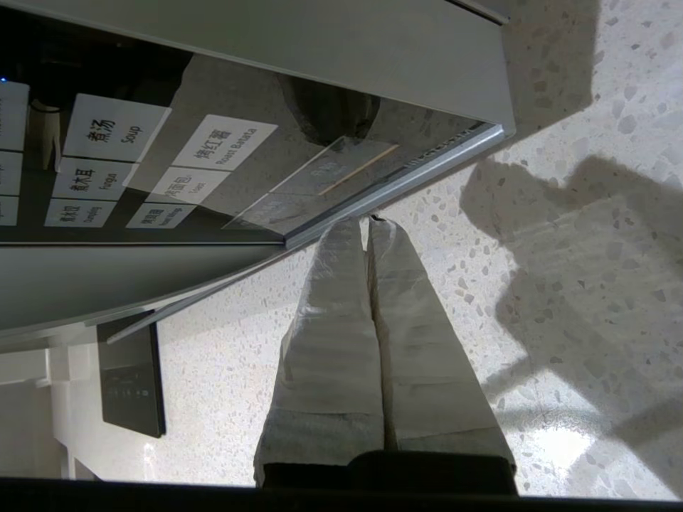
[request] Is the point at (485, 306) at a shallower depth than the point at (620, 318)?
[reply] no
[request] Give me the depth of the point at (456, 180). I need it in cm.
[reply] about 14.6 cm
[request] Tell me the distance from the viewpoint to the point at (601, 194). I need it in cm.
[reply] about 11.7 cm
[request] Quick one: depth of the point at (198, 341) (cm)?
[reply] about 33.8 cm
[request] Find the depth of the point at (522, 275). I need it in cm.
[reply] about 13.1 cm
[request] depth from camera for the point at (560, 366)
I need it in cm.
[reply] about 12.4 cm
